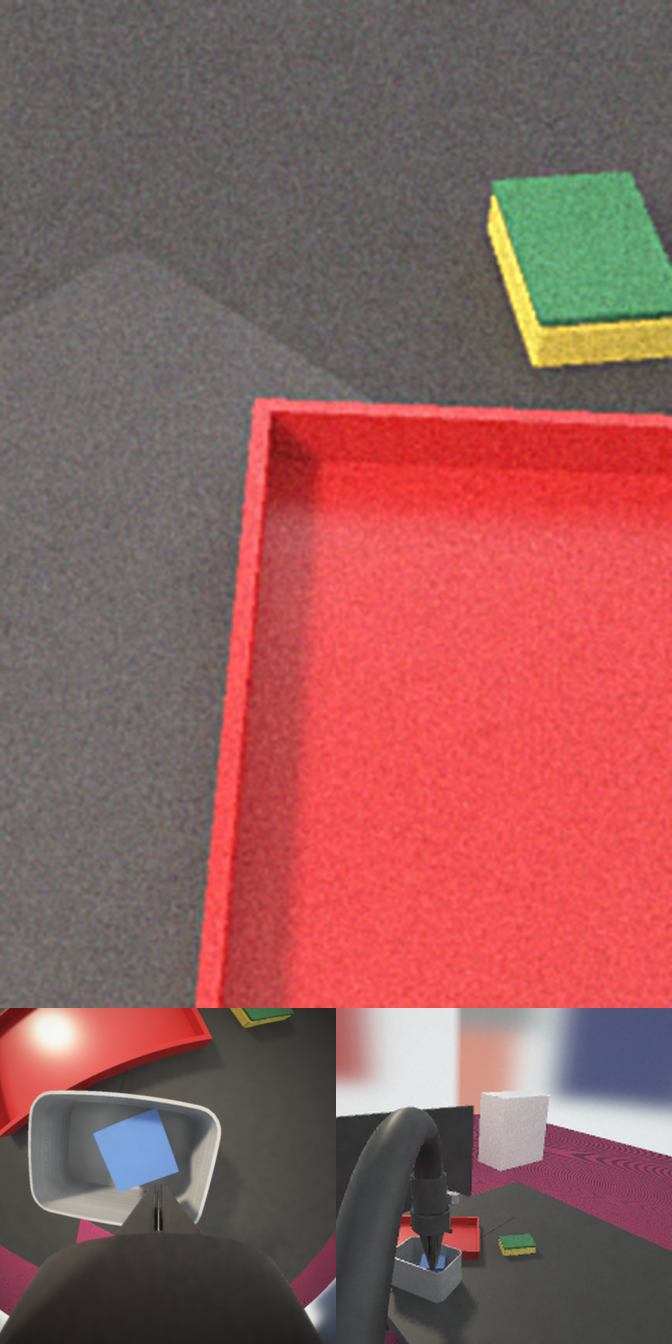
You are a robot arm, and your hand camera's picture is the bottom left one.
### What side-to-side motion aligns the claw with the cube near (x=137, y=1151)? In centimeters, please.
Left by 1.8 cm.

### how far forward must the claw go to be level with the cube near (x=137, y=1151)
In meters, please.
0.009 m.

